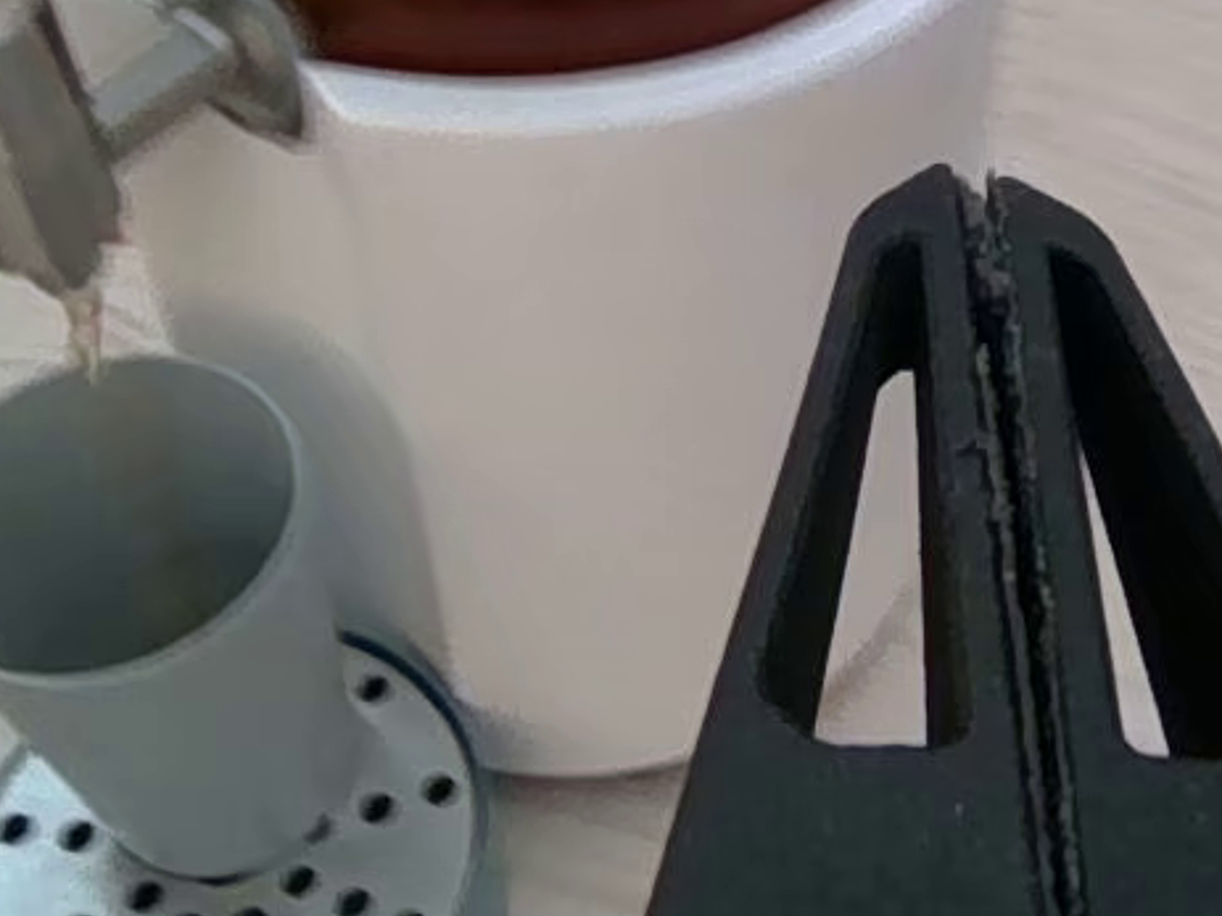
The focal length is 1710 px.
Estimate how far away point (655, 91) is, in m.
0.302
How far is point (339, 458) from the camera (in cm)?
37.3
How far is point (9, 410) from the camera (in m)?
0.348
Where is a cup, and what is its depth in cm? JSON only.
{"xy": [109, 547], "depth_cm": 37.5}
